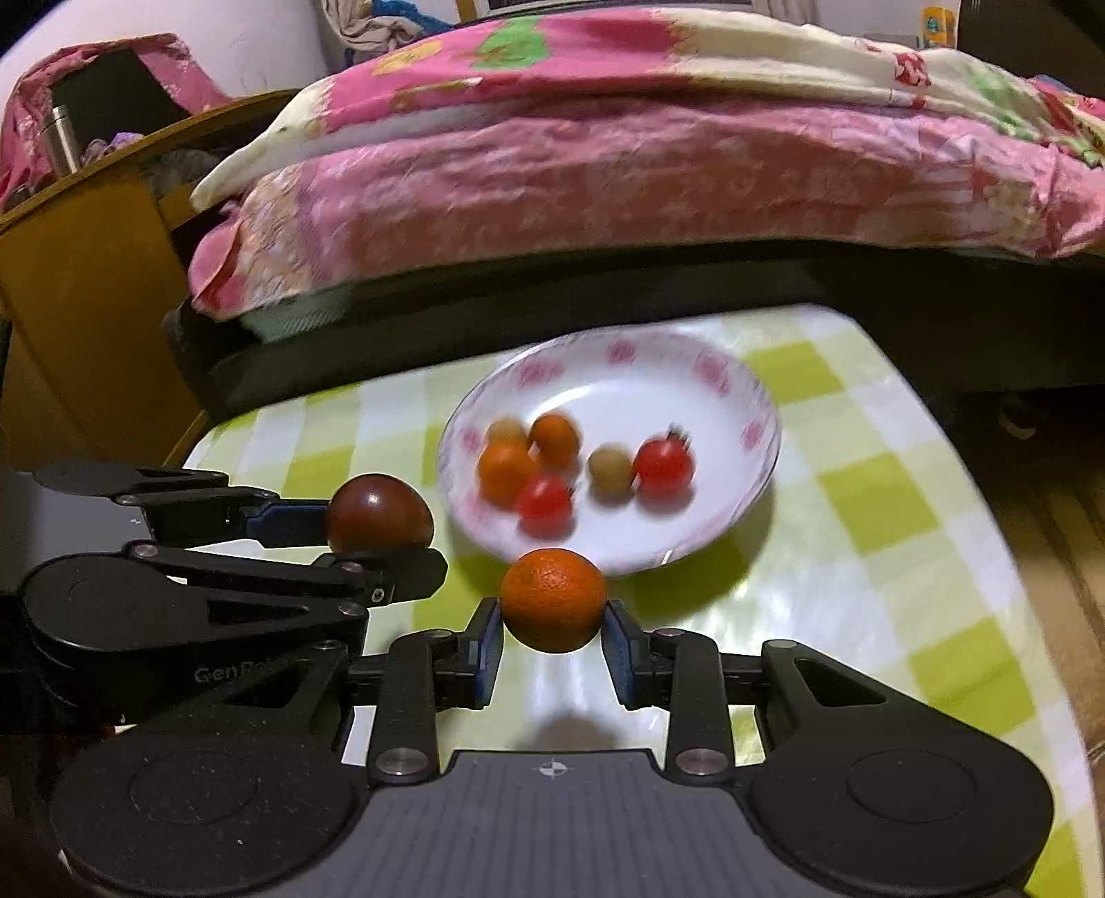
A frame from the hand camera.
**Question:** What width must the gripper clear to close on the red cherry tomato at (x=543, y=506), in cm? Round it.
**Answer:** 3 cm

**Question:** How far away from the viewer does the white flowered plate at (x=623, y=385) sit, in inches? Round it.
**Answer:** 12 in

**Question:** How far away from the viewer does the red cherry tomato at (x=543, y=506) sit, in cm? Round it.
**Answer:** 24 cm

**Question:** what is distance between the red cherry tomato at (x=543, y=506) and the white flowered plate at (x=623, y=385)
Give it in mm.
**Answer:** 114 mm

